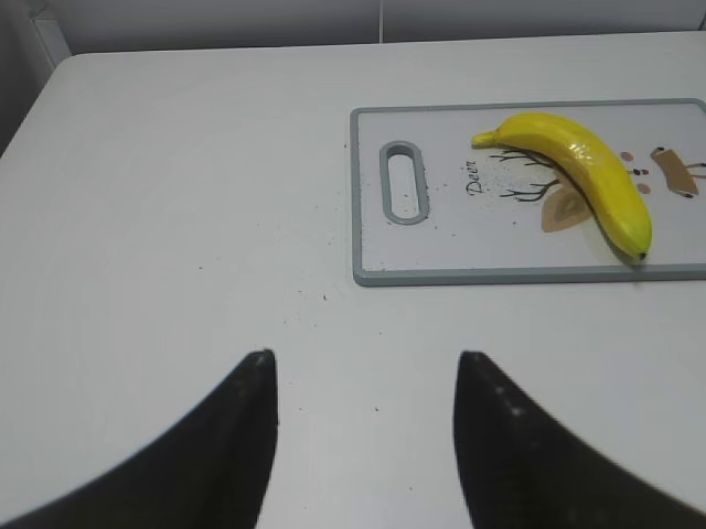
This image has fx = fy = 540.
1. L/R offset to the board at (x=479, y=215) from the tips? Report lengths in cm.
10.0 to the right
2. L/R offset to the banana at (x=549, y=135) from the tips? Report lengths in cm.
16.8 to the right
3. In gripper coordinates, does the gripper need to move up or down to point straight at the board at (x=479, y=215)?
down
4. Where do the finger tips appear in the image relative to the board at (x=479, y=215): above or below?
below
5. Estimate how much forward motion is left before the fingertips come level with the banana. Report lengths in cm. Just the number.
38.8
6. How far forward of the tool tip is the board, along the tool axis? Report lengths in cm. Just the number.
33.8
